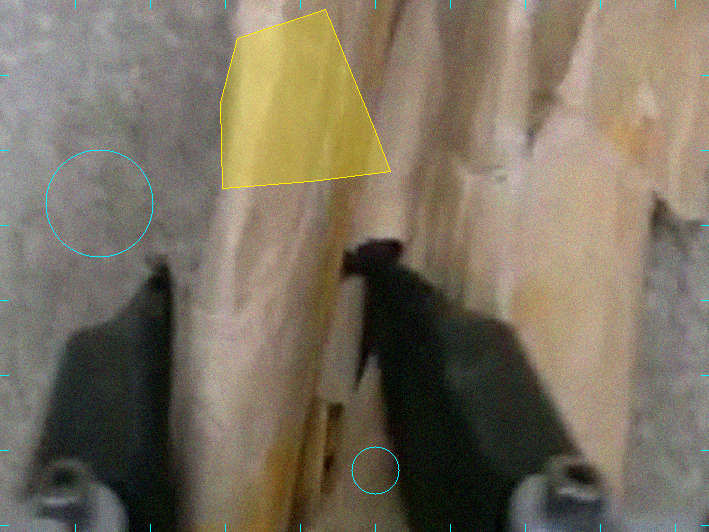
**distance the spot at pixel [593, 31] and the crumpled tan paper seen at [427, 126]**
25 mm

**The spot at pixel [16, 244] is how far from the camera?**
137 mm

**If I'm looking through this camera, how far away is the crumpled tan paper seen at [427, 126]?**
124 mm

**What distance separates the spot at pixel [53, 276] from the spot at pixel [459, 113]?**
74 mm

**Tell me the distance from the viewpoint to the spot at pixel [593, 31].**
122 mm

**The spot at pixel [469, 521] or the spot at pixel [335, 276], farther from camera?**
The spot at pixel [335, 276]

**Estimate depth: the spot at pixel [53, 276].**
135 mm

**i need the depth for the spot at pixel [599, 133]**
120 mm

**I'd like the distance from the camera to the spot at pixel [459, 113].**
120 mm

